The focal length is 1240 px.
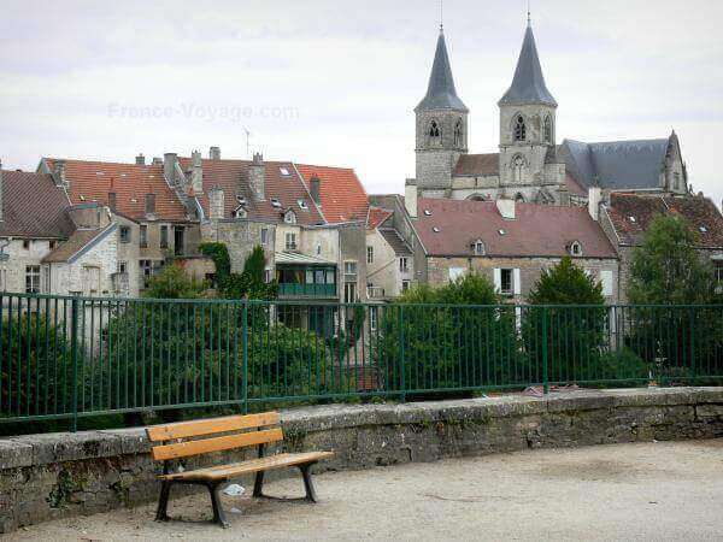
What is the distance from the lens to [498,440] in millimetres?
13859

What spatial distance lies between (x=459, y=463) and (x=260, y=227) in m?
62.1

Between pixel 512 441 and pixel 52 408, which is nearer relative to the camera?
pixel 52 408

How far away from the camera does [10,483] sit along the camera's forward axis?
943cm

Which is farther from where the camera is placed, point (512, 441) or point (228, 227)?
point (228, 227)

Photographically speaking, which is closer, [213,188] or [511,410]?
[511,410]

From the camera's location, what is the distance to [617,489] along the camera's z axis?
11461 millimetres

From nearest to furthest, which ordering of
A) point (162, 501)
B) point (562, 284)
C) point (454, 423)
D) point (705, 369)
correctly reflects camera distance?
point (162, 501) → point (454, 423) → point (705, 369) → point (562, 284)

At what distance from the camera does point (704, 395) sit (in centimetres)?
1529

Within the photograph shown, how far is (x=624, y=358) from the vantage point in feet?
51.4

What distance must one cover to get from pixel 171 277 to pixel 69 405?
1979 inches

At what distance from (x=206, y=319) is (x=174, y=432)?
81.4 inches

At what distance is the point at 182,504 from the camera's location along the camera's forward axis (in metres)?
10.7

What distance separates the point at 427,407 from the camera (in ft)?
43.7

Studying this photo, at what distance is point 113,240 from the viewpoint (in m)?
69.0

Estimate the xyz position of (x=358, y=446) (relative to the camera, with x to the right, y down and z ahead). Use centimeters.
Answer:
(-3, 180, 1272)

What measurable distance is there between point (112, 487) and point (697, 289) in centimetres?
7354

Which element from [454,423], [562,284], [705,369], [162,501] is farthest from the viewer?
[562,284]

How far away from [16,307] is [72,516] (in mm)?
1732

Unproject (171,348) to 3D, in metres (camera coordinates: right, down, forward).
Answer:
(-1.78, 0.73, 11.64)

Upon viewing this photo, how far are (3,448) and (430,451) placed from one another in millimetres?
5260

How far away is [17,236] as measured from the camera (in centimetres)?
6881

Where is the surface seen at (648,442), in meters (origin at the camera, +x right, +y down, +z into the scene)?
(3.43, 2.05, 14.81)
